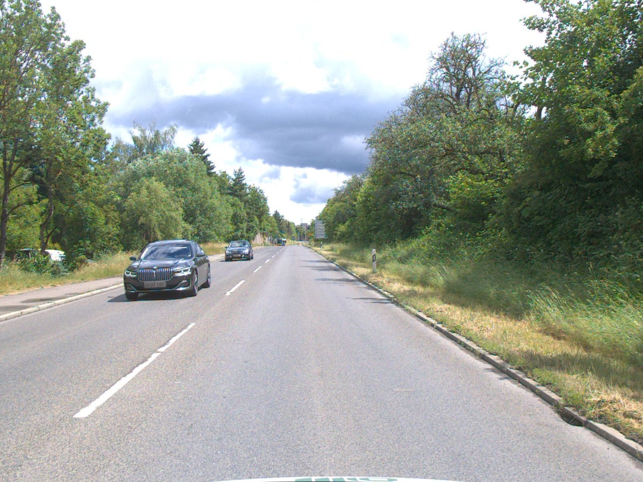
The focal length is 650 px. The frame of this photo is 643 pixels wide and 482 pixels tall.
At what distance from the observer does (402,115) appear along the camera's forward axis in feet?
120

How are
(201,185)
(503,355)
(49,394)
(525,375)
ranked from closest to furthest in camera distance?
(49,394)
(525,375)
(503,355)
(201,185)

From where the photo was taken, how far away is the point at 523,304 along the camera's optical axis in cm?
1306

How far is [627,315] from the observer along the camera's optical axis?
881 cm

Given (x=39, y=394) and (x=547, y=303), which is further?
(x=547, y=303)

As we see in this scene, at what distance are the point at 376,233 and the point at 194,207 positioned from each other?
81.3 ft

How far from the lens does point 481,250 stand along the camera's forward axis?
23742 mm

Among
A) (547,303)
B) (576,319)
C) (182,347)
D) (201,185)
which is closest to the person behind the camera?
(182,347)

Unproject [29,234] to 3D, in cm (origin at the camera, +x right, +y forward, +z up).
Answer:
(-2146, 4740, 48)

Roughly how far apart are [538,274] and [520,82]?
4787 mm

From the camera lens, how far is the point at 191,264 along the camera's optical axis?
58.8ft

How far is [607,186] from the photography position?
1537 centimetres

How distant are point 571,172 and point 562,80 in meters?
2.12

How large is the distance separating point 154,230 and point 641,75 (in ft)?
156

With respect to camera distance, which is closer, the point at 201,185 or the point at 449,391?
the point at 449,391

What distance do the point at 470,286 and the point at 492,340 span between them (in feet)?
24.6

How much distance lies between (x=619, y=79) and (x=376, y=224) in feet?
121

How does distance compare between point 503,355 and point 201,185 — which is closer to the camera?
point 503,355

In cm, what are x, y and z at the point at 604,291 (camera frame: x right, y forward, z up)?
(502, 1158, -84)

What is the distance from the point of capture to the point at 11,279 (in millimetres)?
20983

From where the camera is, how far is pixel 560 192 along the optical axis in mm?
15929

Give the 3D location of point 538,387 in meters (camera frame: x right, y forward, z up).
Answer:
(2.26, 6.78, -1.45)

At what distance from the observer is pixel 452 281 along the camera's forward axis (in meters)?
18.1
